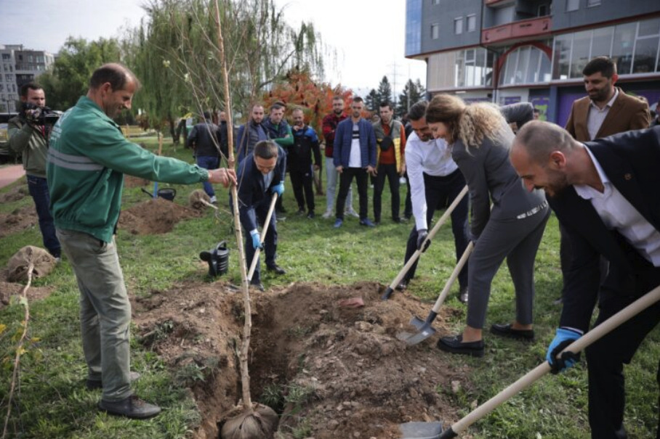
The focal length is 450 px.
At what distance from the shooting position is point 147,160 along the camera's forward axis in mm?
2658

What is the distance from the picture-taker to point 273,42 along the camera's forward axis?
13.4 meters

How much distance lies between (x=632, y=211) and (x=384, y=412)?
1.88 meters

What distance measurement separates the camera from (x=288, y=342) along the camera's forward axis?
4.18 meters

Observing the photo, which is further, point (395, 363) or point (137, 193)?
point (137, 193)

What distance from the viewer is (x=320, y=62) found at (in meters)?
14.7

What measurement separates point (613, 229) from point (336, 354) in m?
2.23

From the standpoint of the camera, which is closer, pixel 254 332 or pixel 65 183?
pixel 65 183

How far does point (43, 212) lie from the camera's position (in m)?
5.83

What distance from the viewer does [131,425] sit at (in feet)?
9.38

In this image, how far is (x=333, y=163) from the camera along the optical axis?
27.0ft

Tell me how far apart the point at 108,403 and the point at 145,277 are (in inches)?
109

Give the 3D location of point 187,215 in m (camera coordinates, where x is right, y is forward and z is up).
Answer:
(-2.82, 8.88, 0.07)

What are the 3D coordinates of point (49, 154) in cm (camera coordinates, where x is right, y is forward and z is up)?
(-171, 274, 40)

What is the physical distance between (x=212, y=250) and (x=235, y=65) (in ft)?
8.52

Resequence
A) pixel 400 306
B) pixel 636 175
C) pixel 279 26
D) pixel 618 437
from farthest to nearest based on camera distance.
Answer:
pixel 279 26, pixel 400 306, pixel 618 437, pixel 636 175

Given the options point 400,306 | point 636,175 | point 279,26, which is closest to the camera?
point 636,175

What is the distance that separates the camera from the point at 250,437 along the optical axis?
294 centimetres

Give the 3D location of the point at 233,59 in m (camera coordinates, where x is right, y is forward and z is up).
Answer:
(-0.64, 2.96, 1.06)

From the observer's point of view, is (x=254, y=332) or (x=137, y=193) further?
(x=137, y=193)

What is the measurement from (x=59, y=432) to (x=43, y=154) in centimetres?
403

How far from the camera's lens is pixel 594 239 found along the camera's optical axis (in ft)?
6.97

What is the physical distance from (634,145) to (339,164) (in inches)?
242
